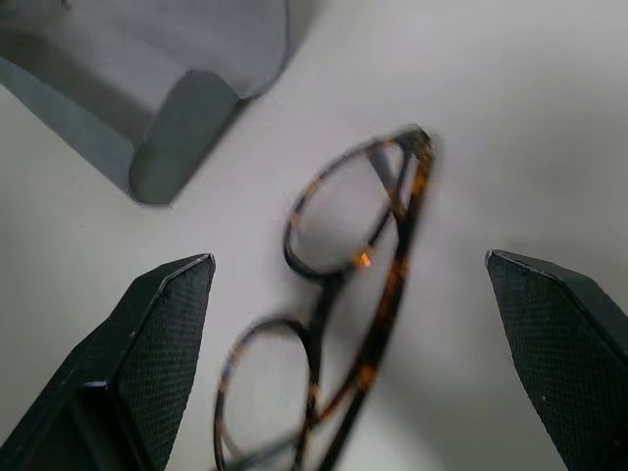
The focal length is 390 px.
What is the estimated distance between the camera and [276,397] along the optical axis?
0.405 feet

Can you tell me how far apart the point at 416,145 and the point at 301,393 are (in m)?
0.092

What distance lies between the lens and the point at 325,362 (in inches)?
4.82

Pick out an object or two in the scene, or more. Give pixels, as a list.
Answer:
- glasses (334, 324)

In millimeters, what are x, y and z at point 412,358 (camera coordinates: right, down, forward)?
(30, 37, 114)

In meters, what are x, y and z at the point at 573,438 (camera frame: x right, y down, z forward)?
(0.046, 0.036, 0.067)

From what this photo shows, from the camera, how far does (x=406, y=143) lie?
0.139 metres

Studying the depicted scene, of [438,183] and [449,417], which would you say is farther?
[438,183]

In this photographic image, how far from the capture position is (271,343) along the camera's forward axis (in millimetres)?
129

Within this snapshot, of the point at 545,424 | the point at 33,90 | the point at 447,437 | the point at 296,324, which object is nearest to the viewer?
the point at 545,424

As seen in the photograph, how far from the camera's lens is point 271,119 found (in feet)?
0.535

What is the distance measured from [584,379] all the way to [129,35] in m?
0.243

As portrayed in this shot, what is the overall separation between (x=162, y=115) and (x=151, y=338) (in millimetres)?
100

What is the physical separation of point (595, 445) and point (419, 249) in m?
0.070

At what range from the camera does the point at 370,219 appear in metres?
0.134

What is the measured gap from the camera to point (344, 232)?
135mm

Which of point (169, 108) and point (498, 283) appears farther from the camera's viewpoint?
point (169, 108)

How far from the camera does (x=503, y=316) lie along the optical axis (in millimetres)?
91
